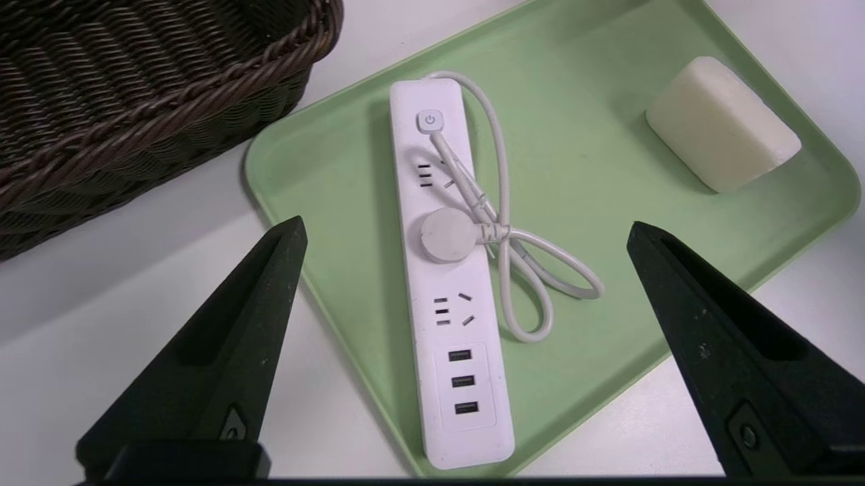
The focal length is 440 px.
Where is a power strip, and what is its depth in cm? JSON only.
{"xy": [455, 322], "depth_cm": 24.9}
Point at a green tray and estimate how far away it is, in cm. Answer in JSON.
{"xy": [572, 61], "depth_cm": 33.9}
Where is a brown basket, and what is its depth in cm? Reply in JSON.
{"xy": [145, 82], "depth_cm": 29.9}
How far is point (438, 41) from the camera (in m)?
0.338
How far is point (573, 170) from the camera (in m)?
0.315
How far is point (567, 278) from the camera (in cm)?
29.3
